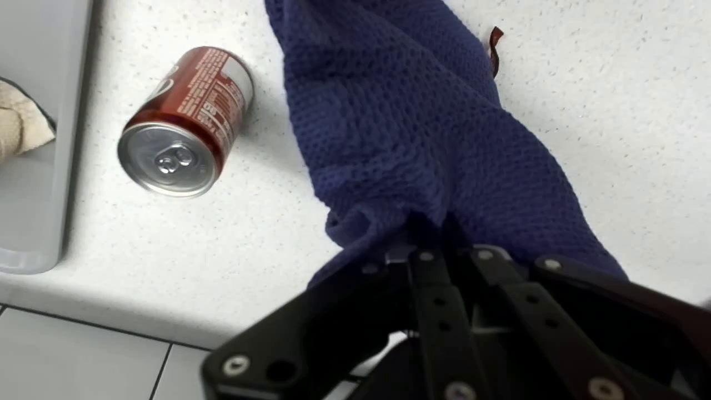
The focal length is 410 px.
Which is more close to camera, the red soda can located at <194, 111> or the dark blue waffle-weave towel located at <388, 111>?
the dark blue waffle-weave towel
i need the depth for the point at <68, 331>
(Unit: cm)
about 51.5 cm
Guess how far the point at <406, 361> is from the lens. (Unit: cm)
about 8.8 cm
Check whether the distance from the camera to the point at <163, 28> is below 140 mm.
no
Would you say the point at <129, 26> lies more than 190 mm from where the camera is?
yes
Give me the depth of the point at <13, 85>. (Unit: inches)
about 12.2 in
